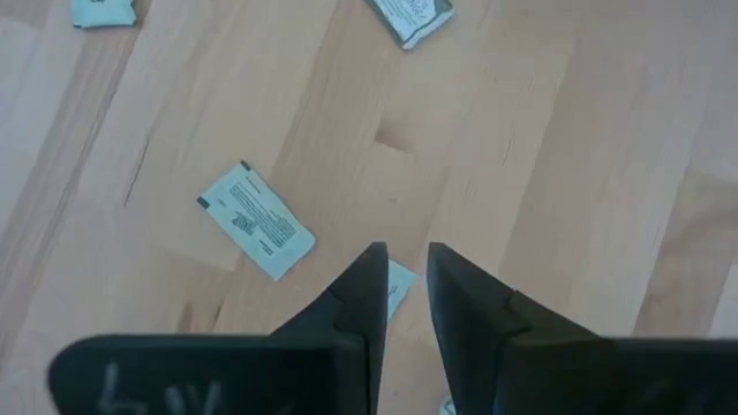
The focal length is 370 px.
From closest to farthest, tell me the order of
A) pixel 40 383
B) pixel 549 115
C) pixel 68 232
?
1. pixel 40 383
2. pixel 68 232
3. pixel 549 115

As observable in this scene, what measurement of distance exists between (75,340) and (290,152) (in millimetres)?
145

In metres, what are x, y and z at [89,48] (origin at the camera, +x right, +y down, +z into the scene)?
(-0.147, -0.082, 0.195)

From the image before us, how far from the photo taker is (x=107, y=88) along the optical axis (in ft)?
0.639

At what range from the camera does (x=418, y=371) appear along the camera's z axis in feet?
0.674

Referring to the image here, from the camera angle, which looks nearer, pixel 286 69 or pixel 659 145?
pixel 286 69

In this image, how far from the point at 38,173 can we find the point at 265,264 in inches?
4.88

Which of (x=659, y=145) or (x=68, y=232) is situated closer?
(x=68, y=232)

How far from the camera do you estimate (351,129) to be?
20.7 centimetres

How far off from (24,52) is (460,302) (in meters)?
0.247

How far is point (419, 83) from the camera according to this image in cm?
21.1

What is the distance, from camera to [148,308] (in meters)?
0.192

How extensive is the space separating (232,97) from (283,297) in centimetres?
11.1

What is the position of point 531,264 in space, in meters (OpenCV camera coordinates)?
(0.093, 0.033, 0.214)

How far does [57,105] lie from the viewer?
0.629ft

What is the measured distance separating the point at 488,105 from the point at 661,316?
0.163 meters

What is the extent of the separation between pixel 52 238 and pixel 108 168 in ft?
0.146

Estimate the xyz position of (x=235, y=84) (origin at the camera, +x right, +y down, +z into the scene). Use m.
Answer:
(-0.072, -0.065, 0.201)

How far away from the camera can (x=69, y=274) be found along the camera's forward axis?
0.189m

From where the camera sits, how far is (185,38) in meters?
0.200

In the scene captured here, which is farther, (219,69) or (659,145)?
(659,145)

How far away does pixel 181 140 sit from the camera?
0.647ft

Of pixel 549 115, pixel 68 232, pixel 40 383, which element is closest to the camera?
pixel 40 383
